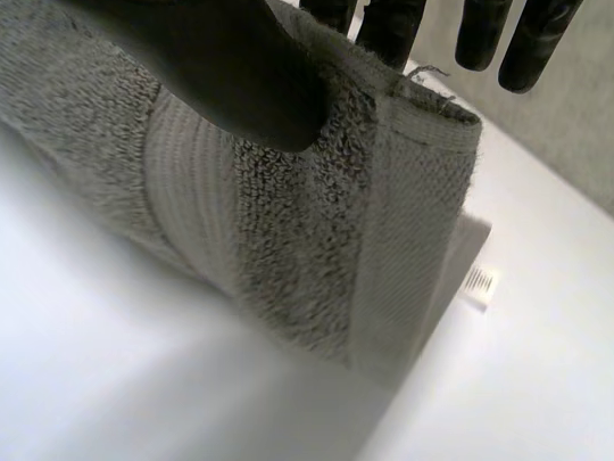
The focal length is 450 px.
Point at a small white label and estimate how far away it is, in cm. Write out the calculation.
Position in the image: (481, 285)
Edges: (465, 278), (494, 292)
Size in pixels = sqrt((494 - 465)^2 + (292 - 278)^2) = 32 px
Real size ≈ 2.5 cm
Depth = focal length * real size / size in pixels = 450 * 2.5 / 32 = 35.2 cm
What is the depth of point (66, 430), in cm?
16.9
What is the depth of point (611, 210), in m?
0.618
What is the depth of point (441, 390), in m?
0.255
